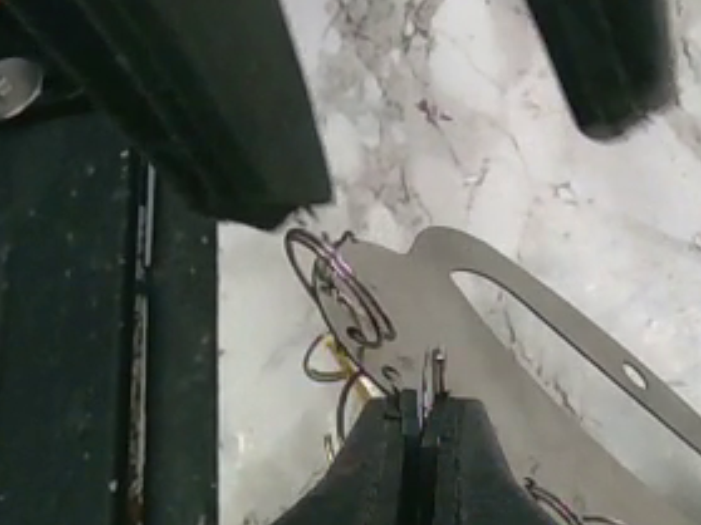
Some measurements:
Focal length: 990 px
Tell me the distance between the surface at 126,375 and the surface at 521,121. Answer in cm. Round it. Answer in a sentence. The vector from the surface at 126,375 to the surface at 521,121 has a length of 15 cm.
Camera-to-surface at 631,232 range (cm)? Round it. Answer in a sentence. The distance between the lens and the surface at 631,232 is 29 cm.
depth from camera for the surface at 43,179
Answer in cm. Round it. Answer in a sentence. The estimated depth of the surface at 43,179 from the camera is 37 cm.
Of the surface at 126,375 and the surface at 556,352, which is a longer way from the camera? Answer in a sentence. Between the surface at 126,375 and the surface at 556,352, the object deeper in the scene is the surface at 126,375.
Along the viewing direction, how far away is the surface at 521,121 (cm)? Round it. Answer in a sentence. Along the camera's viewing axis, the surface at 521,121 is 32 cm out.
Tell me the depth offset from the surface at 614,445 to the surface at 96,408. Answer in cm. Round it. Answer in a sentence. Relative to the camera, the surface at 96,408 is deeper than the surface at 614,445 by 6 cm.
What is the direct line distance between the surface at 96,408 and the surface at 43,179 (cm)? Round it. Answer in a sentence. In the real scene, the surface at 96,408 and the surface at 43,179 are separated by 10 cm, point to point.
